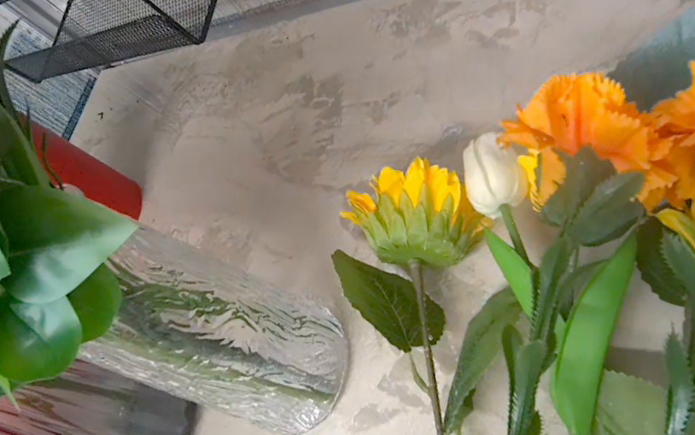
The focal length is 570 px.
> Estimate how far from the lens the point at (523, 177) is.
The depth is 12.6 in.
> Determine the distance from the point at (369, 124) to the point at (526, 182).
I get 6.7 in.
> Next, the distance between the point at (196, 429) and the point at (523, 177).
11.6 in or so.
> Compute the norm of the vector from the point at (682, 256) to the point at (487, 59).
Just about 9.1 in.
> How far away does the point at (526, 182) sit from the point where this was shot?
The camera is 12.7 in from the point at (526, 182).
